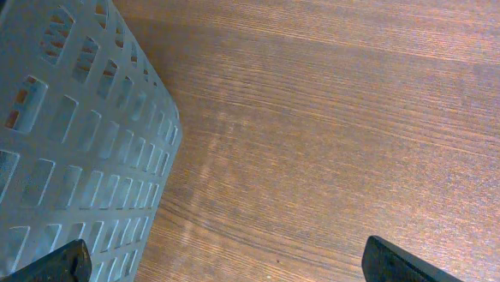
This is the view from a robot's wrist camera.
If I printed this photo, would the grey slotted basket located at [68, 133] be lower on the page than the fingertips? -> no
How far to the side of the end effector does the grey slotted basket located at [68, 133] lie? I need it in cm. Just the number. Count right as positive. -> -9.2
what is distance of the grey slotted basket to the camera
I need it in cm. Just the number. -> 16.0
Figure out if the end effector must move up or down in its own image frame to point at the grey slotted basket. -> up
